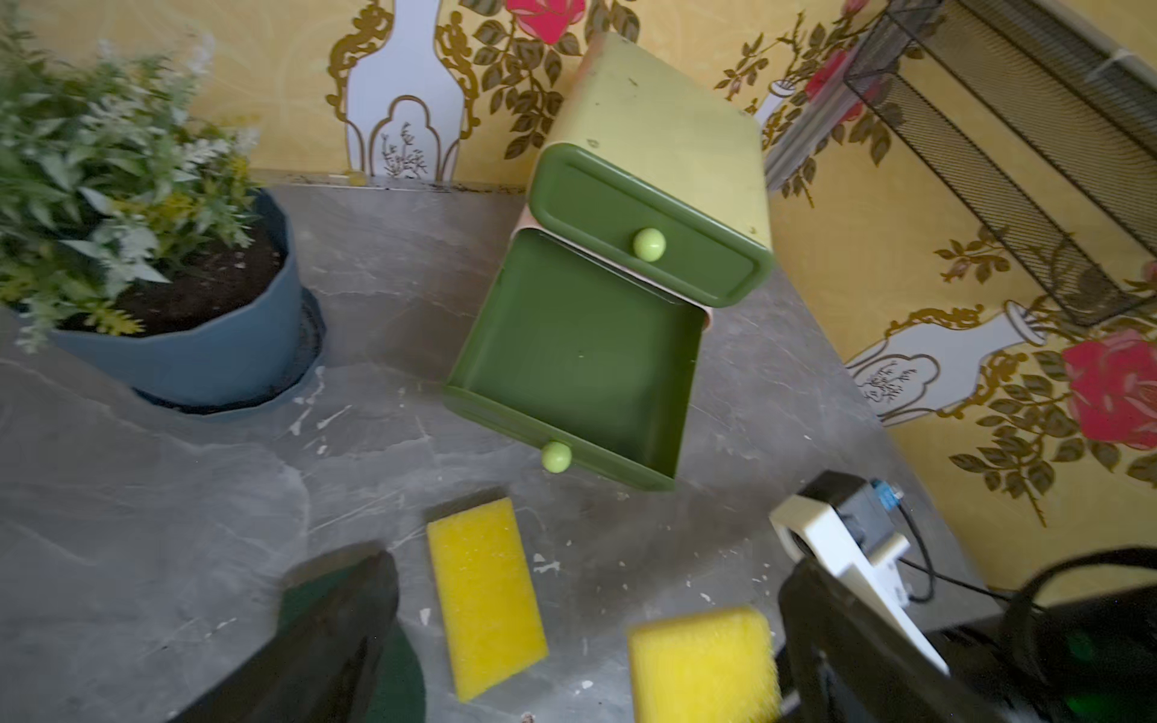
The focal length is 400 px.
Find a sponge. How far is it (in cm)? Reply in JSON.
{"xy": [496, 638], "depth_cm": 30.0}
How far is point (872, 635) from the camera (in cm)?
6.9
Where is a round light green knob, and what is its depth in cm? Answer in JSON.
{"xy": [648, 239], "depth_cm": 30.5}
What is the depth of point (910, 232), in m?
0.638
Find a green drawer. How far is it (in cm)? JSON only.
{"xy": [592, 202], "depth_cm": 30.0}
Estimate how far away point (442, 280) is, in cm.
45.5
